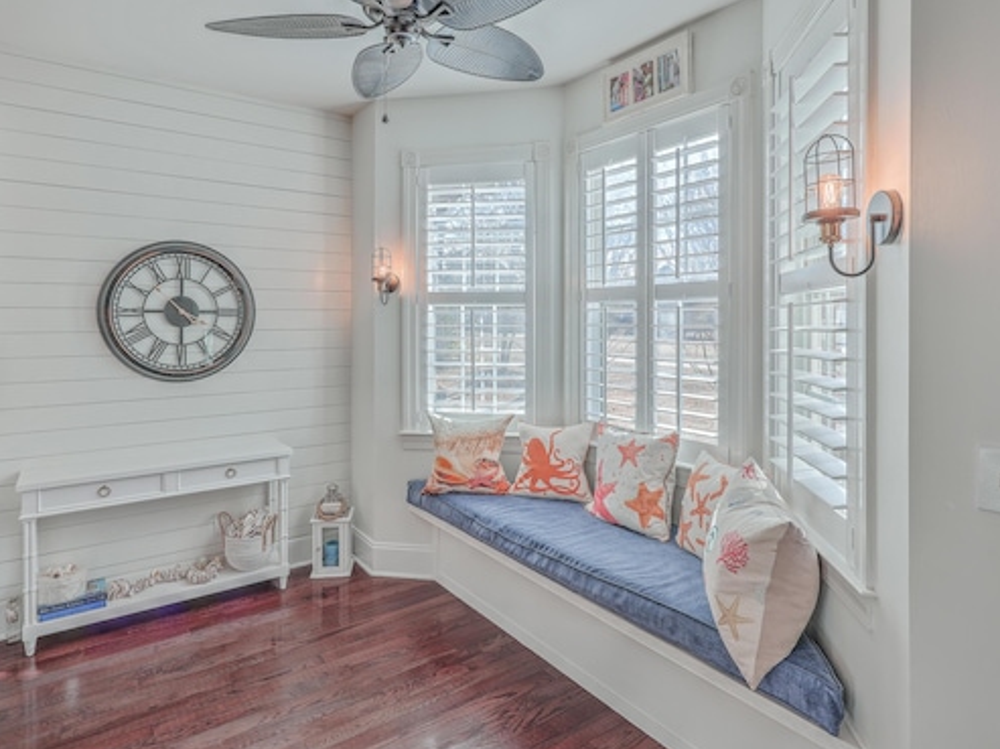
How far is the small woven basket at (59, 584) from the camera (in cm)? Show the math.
Edges: (37, 584), (86, 584)
Real span ~ 22.5 cm
Span in pixels = 86 - 37 = 49 px
Focal length ~ 620 px
Distance = focal length * real span / span in pixels = 620 * 22.5 / 49 = 284.7 cm
